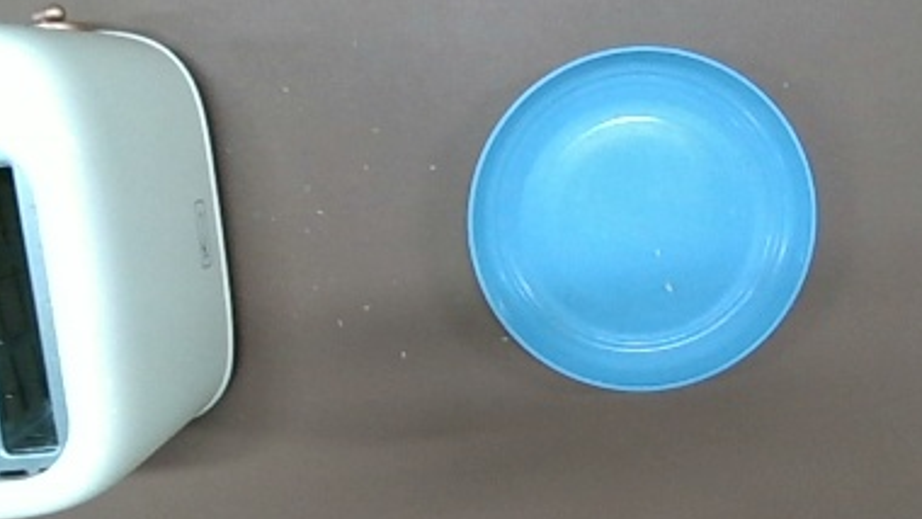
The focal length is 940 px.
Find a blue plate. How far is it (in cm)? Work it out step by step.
Pixel: (639, 190)
Edge pixels: (469, 218), (814, 218)
Span in the image = 814 − 469 = 345 px
Actual span ≈ 19.8 cm
Distance from the camera = focal length × actual span ÷ span in the image = 940 × 19.8 ÷ 345 = 53.9 cm
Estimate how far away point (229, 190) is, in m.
0.561
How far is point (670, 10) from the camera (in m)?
0.545
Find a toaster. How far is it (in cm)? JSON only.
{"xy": [8, 212], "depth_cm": 44.2}
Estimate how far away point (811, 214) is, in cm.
53.6
